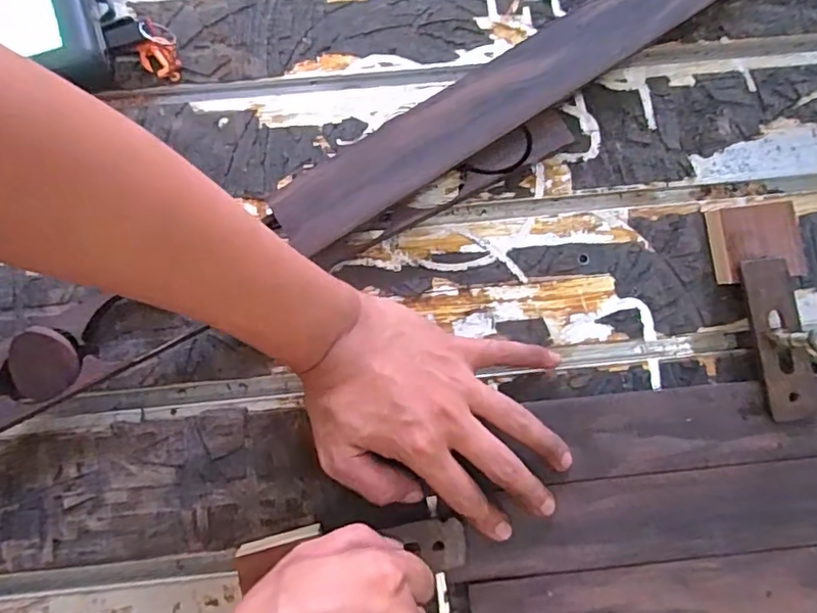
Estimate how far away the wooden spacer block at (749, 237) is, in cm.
36.7
